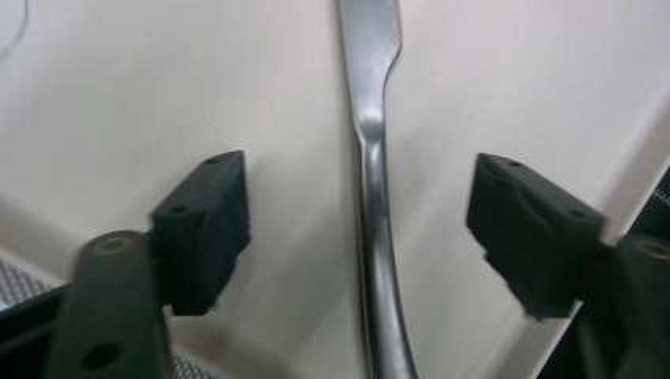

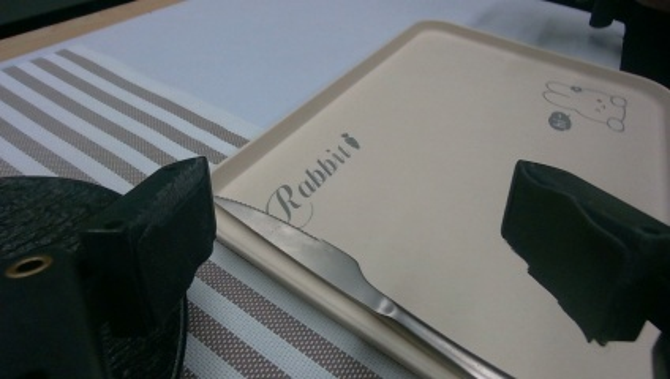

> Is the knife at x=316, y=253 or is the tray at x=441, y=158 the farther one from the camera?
the tray
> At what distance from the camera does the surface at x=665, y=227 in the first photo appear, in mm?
165 millimetres
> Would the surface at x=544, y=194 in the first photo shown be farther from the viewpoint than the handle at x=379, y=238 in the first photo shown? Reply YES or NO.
NO
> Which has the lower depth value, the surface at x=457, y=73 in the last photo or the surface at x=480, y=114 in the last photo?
the surface at x=480, y=114 in the last photo
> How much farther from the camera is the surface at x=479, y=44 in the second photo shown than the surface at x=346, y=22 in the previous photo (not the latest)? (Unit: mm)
284 millimetres
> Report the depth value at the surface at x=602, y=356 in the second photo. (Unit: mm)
163 millimetres
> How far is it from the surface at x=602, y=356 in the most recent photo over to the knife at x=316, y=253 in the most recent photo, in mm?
147 millimetres
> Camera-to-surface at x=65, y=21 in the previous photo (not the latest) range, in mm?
92 millimetres
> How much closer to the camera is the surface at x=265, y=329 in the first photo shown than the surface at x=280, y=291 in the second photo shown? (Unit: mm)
69 millimetres
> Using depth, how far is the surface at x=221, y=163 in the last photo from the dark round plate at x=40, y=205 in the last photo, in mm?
96 millimetres
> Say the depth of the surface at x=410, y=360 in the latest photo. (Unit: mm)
152 millimetres
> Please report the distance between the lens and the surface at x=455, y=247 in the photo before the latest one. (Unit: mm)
127 millimetres
